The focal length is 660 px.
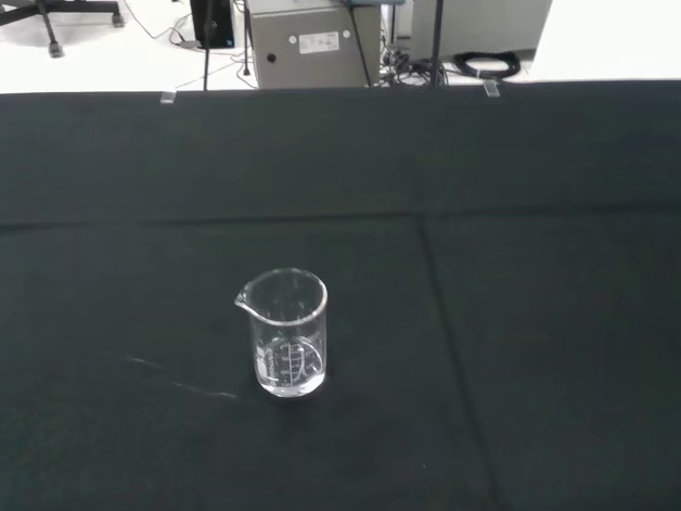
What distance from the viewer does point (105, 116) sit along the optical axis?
3.188 ft

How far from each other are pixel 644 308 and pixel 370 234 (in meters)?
0.296

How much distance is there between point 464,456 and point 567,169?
46.6 cm

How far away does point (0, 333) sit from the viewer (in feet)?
2.120

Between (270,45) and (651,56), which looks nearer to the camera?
(651,56)

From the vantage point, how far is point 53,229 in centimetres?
77.0

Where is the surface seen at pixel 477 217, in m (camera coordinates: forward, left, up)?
(0.787, -0.163, 0.045)

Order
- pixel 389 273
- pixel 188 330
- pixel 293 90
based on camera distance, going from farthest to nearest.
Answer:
pixel 293 90
pixel 389 273
pixel 188 330

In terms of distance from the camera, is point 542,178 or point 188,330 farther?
point 542,178

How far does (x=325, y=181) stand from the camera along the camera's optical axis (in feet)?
2.771

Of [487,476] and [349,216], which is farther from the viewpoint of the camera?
[349,216]

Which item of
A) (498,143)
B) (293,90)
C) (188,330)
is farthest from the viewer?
(293,90)

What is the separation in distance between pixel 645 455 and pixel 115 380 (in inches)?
18.02

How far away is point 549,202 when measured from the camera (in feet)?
2.655

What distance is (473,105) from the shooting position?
99.7 centimetres

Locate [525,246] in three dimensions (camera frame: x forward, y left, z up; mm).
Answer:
(745, -208, 10)

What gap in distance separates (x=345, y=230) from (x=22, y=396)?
0.370 metres

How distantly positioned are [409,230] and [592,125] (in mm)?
370

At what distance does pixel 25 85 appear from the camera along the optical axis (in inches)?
93.97

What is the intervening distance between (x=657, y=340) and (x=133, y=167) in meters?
0.647

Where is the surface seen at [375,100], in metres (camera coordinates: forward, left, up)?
(1.012, -0.054, 0.237)

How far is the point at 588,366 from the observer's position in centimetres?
61.4

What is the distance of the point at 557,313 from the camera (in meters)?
0.666
